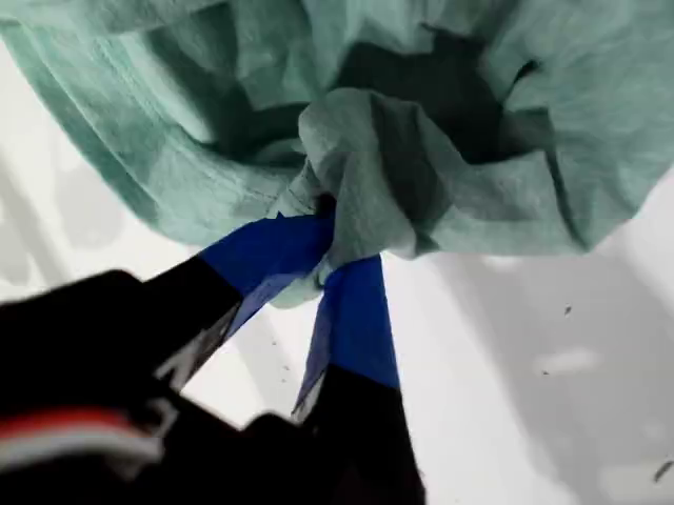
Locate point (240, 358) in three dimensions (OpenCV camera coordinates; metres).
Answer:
(-0.049, 0.056, 0.273)

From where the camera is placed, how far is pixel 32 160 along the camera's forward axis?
291 mm

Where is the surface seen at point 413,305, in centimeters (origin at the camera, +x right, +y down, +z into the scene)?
(3.2, 2.1, 20.5)

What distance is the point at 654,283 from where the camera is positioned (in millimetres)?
157

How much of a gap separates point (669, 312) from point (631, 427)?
4.9 centimetres

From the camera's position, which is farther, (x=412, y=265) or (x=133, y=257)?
(x=133, y=257)

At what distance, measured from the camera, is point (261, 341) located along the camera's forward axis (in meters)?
0.259

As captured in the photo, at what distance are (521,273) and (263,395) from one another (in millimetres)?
159

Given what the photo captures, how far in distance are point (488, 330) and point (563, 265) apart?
3.9 cm

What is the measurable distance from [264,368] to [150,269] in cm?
8.2

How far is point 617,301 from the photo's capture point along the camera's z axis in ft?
0.542

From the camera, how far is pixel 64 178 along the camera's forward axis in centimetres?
28.3

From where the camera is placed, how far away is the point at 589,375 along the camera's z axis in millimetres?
182

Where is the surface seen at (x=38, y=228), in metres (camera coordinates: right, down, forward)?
(-0.180, -0.015, 0.319)

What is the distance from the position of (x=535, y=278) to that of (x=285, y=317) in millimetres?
116

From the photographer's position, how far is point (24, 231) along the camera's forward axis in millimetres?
328

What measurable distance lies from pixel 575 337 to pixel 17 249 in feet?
1.097

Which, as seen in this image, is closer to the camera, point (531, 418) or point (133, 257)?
point (531, 418)

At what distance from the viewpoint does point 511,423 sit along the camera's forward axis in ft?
0.679

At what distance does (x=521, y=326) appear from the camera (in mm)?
186
